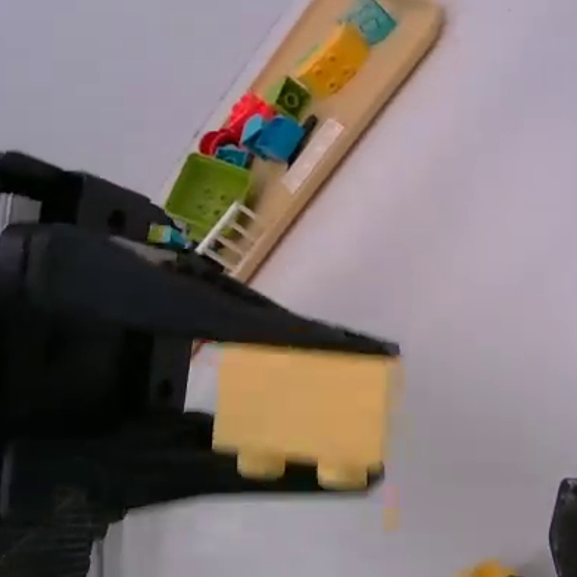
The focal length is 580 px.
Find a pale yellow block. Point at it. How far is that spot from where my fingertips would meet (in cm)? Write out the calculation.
Where the fingertips would meet: at (318, 514), depth ≈ 9.5 cm
Pale yellow block: at (314, 406), depth ≈ 10.8 cm
Ahead = object depth - fingertip depth = 10.8 - 9.5 = 1.3 cm
Right of the fingertips ≈ -0.1 cm
Down from the fingertips ≈ -1.5 cm
Straight-line distance = √(ahead² + right² + down²) = √(1.3² + (-0.1)² + (-1.5)²) = 2.0 cm
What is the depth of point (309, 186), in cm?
45.0
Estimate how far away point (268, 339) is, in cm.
12.3
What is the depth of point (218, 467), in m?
0.12
